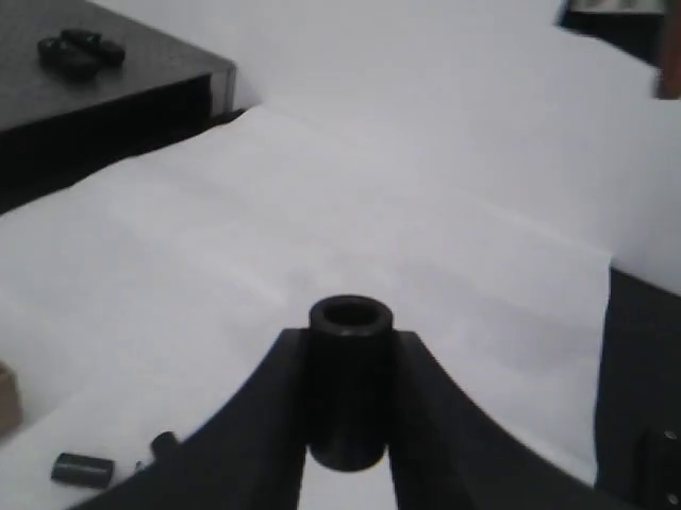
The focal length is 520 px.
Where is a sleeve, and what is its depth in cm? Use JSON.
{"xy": [349, 409], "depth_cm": 10.5}
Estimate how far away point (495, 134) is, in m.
0.668
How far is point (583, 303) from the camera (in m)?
0.603
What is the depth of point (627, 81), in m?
0.582
